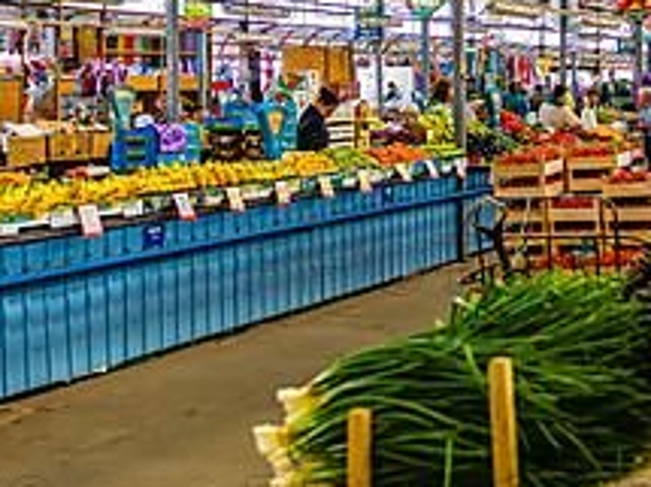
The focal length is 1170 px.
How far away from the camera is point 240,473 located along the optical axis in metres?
5.54

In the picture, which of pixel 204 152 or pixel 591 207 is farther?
pixel 204 152

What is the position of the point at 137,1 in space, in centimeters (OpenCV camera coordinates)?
(-452, -595, 2951)

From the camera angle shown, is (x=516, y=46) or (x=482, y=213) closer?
(x=482, y=213)

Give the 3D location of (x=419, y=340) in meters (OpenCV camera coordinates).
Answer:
(0.19, 0.19, 2.38)

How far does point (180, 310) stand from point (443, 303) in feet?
7.67

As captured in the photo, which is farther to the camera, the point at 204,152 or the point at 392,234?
the point at 204,152

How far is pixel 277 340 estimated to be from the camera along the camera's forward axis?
850cm

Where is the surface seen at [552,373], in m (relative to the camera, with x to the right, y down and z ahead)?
(0.41, 0.24, 2.15)

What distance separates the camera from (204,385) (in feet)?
23.7

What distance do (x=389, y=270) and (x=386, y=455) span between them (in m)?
8.69

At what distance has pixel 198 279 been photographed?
334 inches

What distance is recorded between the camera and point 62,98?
1870cm

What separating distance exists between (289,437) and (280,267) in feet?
23.2

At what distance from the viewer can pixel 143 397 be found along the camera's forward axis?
7.01 metres

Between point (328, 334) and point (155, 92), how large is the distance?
1160 centimetres

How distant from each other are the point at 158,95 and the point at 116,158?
802 cm

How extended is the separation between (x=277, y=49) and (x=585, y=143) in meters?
26.5

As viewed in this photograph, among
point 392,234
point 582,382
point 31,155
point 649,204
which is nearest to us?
point 582,382

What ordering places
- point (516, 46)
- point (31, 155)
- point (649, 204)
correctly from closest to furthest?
point (649, 204)
point (31, 155)
point (516, 46)

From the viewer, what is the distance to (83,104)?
19.3 meters

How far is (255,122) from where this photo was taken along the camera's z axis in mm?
15345

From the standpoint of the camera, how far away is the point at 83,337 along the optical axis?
7534 mm
